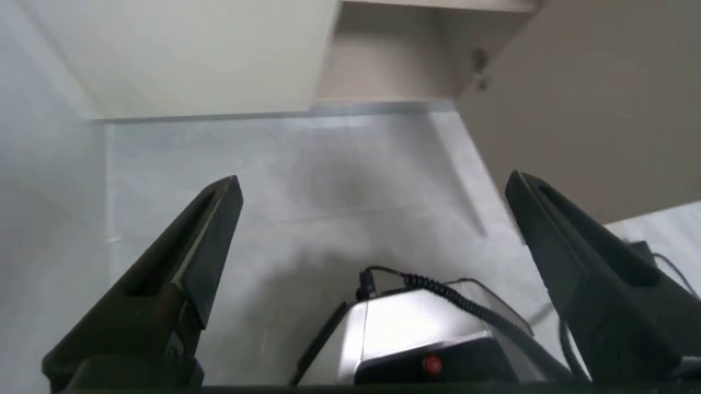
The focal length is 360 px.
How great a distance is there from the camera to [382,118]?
95.4cm

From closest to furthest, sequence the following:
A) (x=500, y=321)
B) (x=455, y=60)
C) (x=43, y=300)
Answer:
(x=43, y=300) → (x=500, y=321) → (x=455, y=60)

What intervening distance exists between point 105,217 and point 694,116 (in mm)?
983

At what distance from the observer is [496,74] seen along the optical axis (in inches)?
28.91

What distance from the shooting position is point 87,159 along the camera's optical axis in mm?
638

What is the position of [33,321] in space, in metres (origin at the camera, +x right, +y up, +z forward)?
(-0.394, -0.153, 0.439)

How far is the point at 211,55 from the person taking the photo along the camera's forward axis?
0.564 metres

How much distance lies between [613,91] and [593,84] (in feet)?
0.111

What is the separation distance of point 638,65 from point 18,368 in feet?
2.937

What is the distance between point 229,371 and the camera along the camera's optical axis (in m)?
0.689

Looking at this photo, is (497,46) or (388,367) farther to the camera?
(497,46)

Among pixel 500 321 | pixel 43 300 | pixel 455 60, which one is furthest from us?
pixel 455 60

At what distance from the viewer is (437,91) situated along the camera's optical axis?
859mm

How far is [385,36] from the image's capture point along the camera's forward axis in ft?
2.840

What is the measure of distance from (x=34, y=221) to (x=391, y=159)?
0.713 metres

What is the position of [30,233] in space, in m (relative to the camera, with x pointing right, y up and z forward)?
(-0.405, -0.044, 0.447)

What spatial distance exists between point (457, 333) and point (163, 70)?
25.28 inches

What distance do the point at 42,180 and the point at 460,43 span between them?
837 mm

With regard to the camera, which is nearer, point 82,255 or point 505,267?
point 82,255

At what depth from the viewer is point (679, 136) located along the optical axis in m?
0.488

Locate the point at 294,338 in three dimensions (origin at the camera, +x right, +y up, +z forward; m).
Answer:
(-0.113, -0.287, 0.733)

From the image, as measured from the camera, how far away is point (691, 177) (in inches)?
19.22
